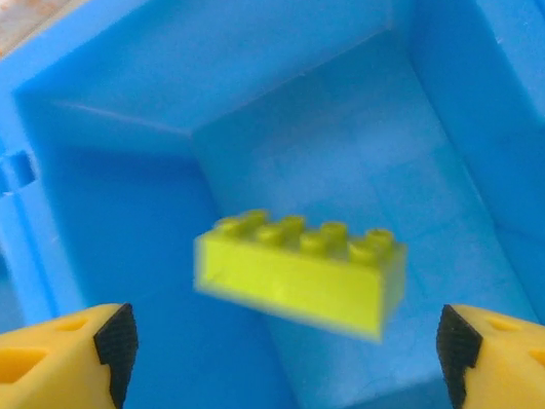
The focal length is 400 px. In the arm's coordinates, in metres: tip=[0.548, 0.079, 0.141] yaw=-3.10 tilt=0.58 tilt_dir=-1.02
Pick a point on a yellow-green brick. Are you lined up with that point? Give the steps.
Yellow-green brick: at (323, 277)
Spot straight below the gripper: (314, 294)
Gap right in the image ~ 0.003 m
Gap up in the image ~ 0.006 m
Image right, in the arm's axes = (cos(yaw), sin(yaw)) = (cos(-3.10), sin(-3.10)) = (-0.999, -0.042)
Image up, in the arm's axes = (-sin(yaw), cos(yaw)) = (0.042, -0.999)
Move = gap right * image right + gap up * image up = 0.003 * (-0.999, -0.042) + 0.006 * (0.042, -0.999) = (-0.003, -0.006) m
New position = tip + move = (0.548, 0.079) + (-0.003, -0.006) = (0.545, 0.073) m
Length of the move = sqrt((-0.003)**2 + (-0.006)**2) = 0.007 m
Lined up (within 0.02 m)? 0.007 < 0.02, so yes
